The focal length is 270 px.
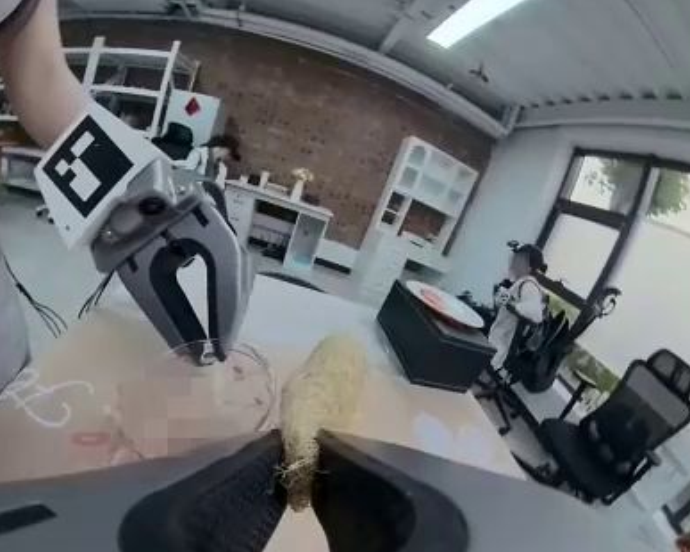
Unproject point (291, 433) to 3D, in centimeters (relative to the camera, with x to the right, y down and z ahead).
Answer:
(-1.9, 6.1, 9.3)

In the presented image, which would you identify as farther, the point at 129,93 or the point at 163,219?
the point at 129,93

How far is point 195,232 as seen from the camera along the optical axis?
17.3 centimetres

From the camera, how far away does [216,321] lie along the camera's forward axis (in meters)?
0.173

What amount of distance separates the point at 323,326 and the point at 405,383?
164 millimetres

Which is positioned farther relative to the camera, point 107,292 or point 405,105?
point 405,105

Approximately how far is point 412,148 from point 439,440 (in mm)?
3191

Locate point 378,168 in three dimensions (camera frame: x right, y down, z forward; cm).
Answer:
(41.7, -127.5, 313.0)

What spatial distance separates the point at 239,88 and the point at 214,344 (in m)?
3.355

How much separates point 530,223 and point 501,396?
1.729 m

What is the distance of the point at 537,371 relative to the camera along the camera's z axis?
1.559 meters

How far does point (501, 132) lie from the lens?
296.1cm

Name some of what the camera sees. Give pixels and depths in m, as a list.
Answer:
- scrubber (323, 381): 0.117 m

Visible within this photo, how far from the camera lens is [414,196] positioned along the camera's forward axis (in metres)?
3.165

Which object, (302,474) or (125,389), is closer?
(302,474)

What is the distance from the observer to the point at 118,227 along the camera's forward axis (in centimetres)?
14.8

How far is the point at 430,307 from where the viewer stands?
0.443 metres

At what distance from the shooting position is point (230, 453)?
0.074m
